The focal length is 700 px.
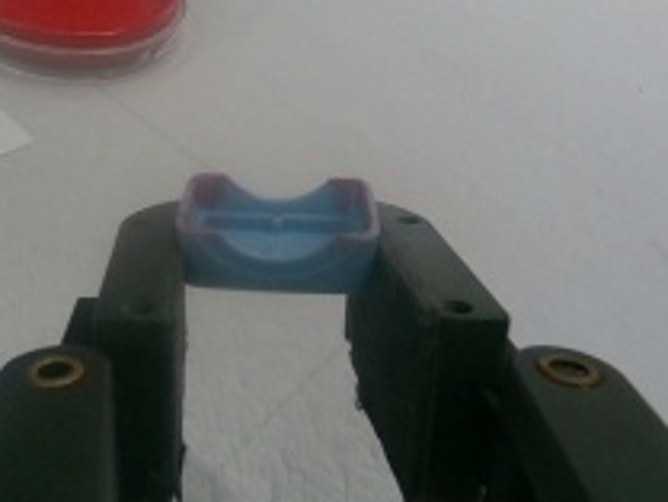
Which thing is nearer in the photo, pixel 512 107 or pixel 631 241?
pixel 631 241

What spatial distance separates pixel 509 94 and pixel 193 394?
0.590 ft

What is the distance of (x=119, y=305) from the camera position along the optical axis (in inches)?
2.55

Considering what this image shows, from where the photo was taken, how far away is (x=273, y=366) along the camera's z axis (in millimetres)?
159

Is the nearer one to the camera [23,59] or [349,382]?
[349,382]

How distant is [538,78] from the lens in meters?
0.287

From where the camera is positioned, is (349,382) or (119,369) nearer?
(119,369)

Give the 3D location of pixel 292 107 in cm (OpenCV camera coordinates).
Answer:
(-1.4, -4.8, 23.0)

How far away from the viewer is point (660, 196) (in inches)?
9.87

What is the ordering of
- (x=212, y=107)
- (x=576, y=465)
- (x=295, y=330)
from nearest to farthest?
(x=576, y=465) → (x=295, y=330) → (x=212, y=107)

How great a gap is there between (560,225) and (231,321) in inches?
4.43

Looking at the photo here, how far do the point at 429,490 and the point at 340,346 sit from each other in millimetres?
97

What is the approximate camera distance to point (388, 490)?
148 millimetres

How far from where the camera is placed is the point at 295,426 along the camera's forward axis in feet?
0.493

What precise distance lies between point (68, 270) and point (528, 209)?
0.460 feet

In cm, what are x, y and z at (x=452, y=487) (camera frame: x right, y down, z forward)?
(1.1, 2.3, 7.2)

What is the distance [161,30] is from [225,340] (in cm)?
11.3

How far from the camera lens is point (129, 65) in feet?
0.713

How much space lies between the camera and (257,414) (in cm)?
15.0

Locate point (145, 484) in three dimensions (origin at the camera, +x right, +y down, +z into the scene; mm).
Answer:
(-18, 23, 67)

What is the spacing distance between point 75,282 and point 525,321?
0.115 meters

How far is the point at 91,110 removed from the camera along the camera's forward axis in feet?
0.656

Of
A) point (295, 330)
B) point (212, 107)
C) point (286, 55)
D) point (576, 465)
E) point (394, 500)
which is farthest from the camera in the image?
point (286, 55)
